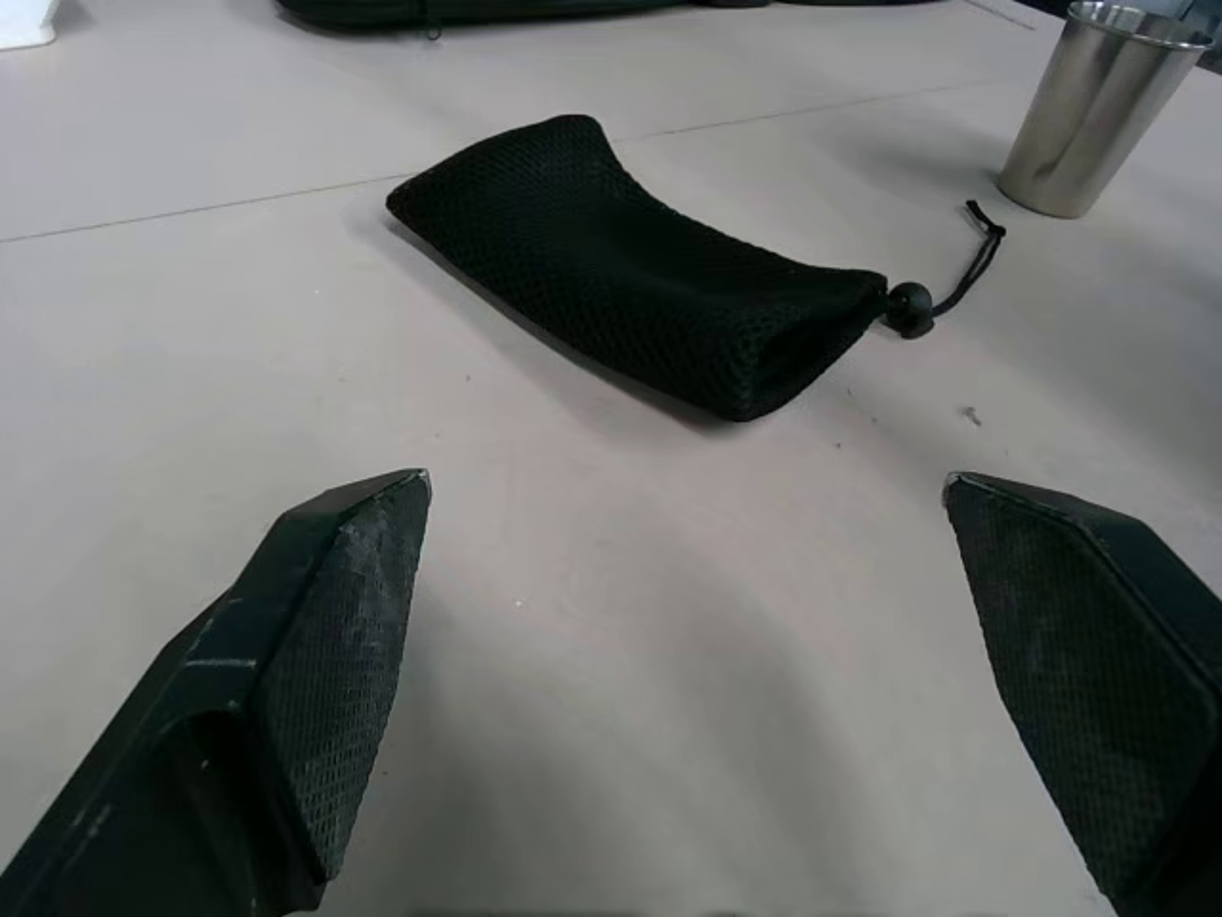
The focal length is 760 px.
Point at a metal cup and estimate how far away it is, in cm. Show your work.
Pixel: (1121, 58)
Edges: (1038, 88), (1144, 131)
Apparent size = sqrt((1144 - 1038)**2 + (131 - 88)**2) = 114 px
Physical size ~ 4.8 cm
Distance from the camera = focal length * physical size / apparent size = 760 * 4.8 / 114 = 32.0 cm
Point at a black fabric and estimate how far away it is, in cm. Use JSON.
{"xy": [697, 314], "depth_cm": 20.2}
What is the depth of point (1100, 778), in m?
0.069
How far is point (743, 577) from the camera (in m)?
0.166
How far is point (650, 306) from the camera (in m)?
0.208
